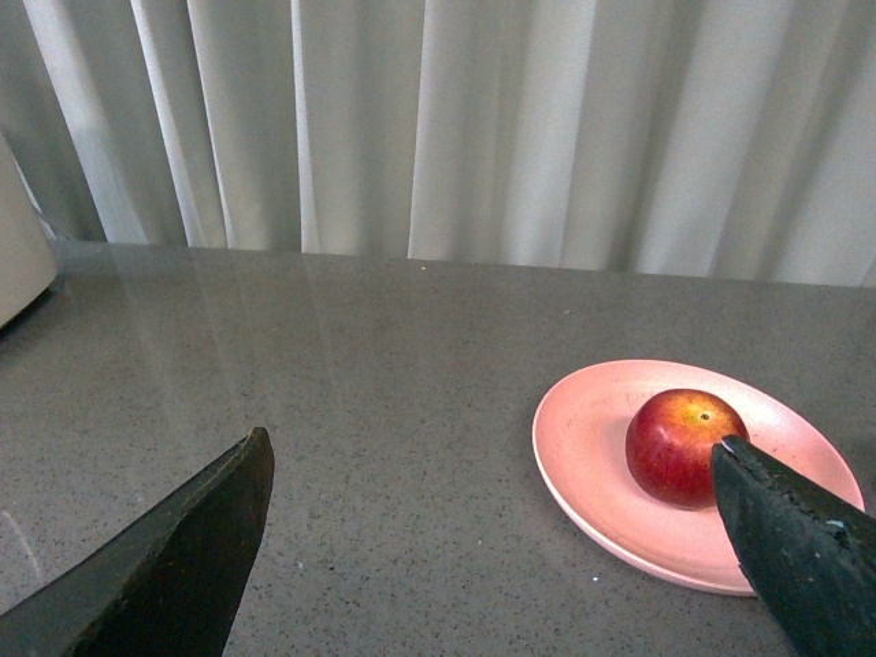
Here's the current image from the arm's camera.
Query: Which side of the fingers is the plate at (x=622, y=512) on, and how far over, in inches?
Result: That's 4.8 in right.
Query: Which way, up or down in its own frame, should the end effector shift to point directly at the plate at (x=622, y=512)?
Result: The gripper should go down.
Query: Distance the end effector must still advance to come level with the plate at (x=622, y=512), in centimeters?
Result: 19.0 cm ahead.
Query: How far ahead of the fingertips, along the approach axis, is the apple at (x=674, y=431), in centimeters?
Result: Something like 20.0 cm.
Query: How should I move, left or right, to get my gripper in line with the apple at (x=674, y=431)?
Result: Right!
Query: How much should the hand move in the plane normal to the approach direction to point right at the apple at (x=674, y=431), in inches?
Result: The gripper should go 5.8 in right and 6.4 in down.
